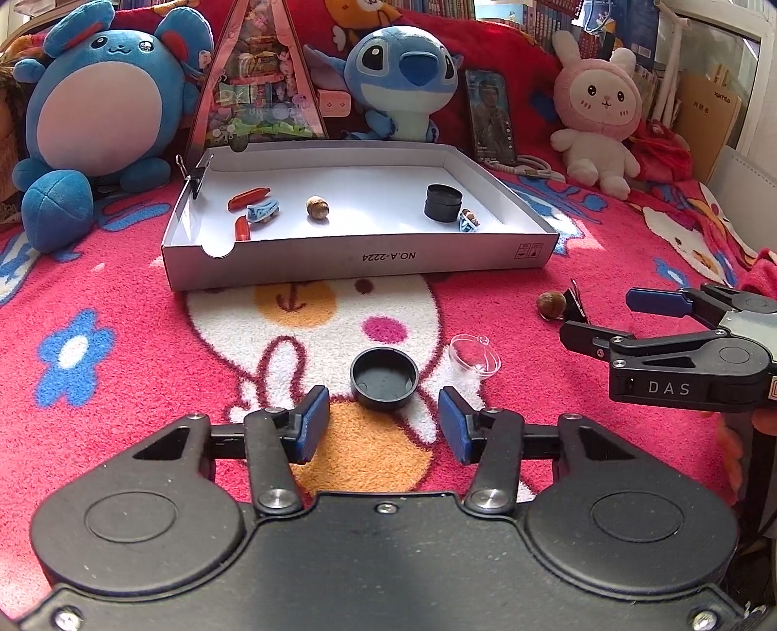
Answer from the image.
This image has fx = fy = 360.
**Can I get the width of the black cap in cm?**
3.4 cm.

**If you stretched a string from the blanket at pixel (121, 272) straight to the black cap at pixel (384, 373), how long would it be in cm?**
20.6 cm.

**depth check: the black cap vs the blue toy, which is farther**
The blue toy.

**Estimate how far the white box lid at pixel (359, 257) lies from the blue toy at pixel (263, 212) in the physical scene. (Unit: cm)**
10.3 cm.

